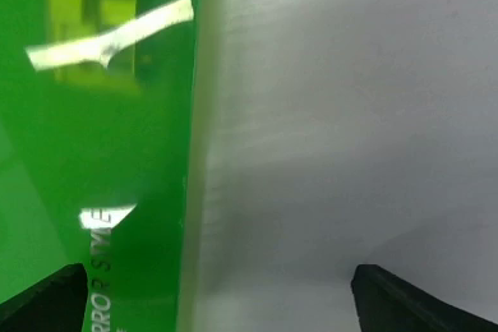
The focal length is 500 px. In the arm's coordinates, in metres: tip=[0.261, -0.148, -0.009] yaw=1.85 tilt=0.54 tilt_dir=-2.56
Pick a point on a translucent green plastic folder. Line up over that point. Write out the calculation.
Translucent green plastic folder: at (5, 35)
Where the gripper would land: (226, 267)
Error right in the image ~ -0.062 m
Error up in the image ~ 0.069 m
Image right, in the arm's axes = (cos(yaw), sin(yaw)) = (cos(1.85), sin(1.85)) = (-0.276, 0.961)
Image up, in the arm's axes = (-sin(yaw), cos(yaw)) = (-0.961, -0.276)
Move = error right * image right + error up * image up = -0.062 * (-0.276, 0.961) + 0.069 * (-0.961, -0.276) = (-0.049, -0.079) m
Target = tip + move = (0.261, -0.148) + (-0.049, -0.079) = (0.212, -0.227) m
Distance to move = sqrt((-0.049)**2 + (-0.079)**2) = 0.093 m
Already lined up (within 0.02 m)? 0.093 >= 0.02, so no
